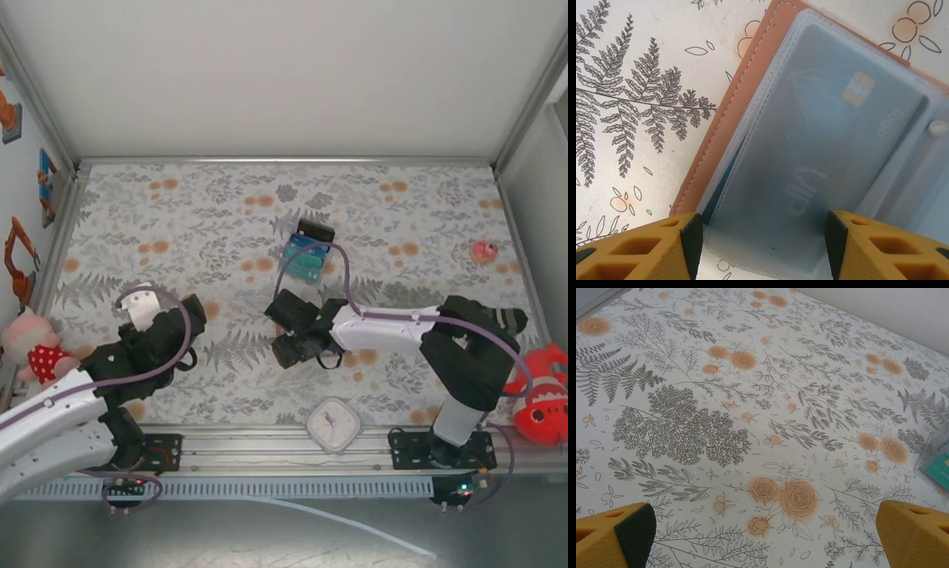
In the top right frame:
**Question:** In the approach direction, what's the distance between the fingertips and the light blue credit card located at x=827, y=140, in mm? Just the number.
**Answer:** 16

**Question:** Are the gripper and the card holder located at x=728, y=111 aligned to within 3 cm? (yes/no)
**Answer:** No.

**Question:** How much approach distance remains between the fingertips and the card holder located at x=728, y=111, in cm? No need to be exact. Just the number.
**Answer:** 2

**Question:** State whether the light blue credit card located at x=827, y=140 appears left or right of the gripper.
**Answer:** right

